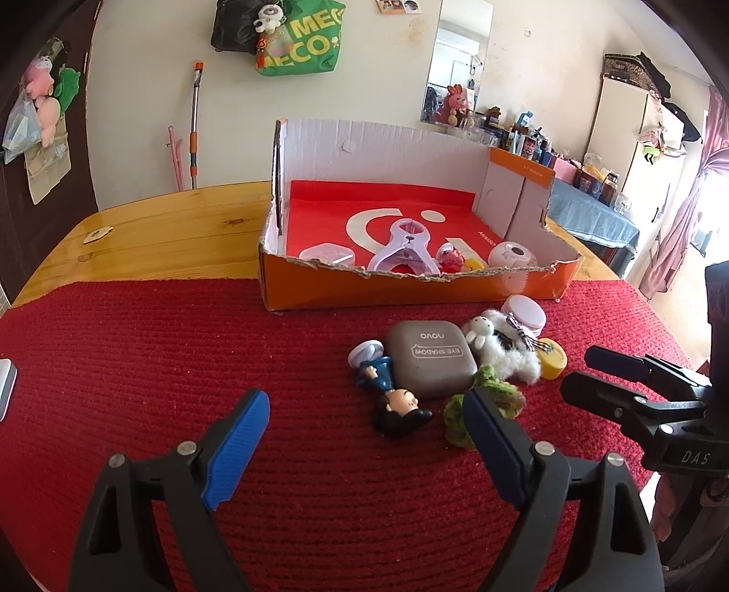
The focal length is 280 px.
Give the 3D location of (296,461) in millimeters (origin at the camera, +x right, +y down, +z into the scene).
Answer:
(-31, 67, 113)

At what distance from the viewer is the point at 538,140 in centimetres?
107.3

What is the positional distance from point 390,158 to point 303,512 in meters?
0.36

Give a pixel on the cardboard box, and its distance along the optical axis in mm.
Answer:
(411, 292), 181 mm

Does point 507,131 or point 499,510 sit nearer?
point 499,510

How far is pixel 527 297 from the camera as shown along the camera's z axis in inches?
8.26

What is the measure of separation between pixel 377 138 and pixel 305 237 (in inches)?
6.45

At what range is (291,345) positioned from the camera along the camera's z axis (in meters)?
0.16

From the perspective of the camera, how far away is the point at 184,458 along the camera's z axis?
0.197 ft

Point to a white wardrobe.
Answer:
(633, 135)

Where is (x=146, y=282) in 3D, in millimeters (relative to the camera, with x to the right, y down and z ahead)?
(-188, -29, 186)

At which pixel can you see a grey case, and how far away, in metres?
(432,359), 0.143 metres

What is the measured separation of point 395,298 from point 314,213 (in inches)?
6.68

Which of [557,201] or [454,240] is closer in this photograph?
[454,240]

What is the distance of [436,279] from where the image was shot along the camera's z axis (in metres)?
0.16

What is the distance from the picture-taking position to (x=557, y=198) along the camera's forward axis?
2.558 feet

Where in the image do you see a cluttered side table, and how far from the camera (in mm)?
[592, 214], 856 mm

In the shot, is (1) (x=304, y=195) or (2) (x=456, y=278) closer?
(2) (x=456, y=278)

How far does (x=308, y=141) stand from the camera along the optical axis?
27.5 cm

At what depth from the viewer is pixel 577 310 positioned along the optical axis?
23.2 centimetres

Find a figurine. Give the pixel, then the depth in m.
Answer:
(392,390), 0.131 m

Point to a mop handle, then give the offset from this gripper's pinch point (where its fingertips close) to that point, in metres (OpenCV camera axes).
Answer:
(194, 123), offset (-0.726, -0.857, 0.680)

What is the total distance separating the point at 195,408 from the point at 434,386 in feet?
0.41
